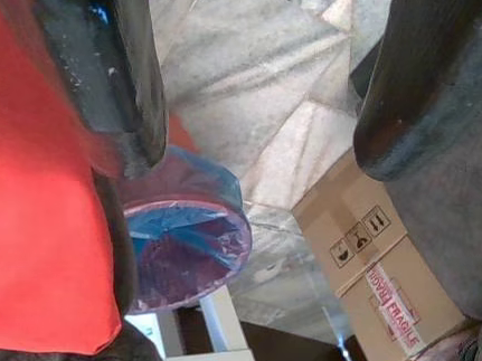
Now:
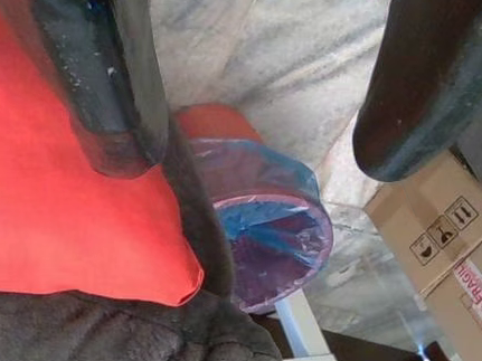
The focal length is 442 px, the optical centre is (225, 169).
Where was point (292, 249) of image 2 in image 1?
[213, 251]
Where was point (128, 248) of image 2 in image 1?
[7, 277]
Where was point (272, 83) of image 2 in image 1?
[206, 87]
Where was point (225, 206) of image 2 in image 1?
[146, 209]
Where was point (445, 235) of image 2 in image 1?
[361, 240]
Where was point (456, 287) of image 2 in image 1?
[367, 289]
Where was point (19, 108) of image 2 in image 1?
out of view
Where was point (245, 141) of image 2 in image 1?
[171, 146]
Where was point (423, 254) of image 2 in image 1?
[340, 257]
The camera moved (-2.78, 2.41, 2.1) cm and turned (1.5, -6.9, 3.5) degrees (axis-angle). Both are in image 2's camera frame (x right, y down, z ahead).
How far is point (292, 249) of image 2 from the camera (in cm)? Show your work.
Match in image 1: (213, 251)
Lens distortion: small
Corrected for the turn = (213, 251) rotated by (-1.5, 6.9, -3.5) degrees = (272, 262)
Parallax in x = 272 - 292 = -20 px
Pixels from centre = 272 - 225 = 47 px
Depth = (focal length * move right - pixels from centre * move ahead) / parallax = (442 * (-2.78) - 47 * 2.1) / (-20) = (-1228.76 - 98.7) / (-20) = -1327.46 / (-20) = 66.4 cm
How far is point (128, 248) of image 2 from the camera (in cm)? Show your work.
Match in image 1: (7, 277)
Lens distortion: small
Corrected for the turn = (7, 277) rotated by (-1.5, 6.9, -3.5) degrees = (75, 295)
Parallax in x = 75 - 128 = -53 px
Pixels from centre = 75 - 225 = -150 px
Depth = (focal length * move right - pixels from centre * move ahead) / parallax = (442 * (-2.78) - (-150) * 2.1) / (-53) = (-1228.76 - (-315)) / (-53) = -913.76 / (-53) = 17.2 cm
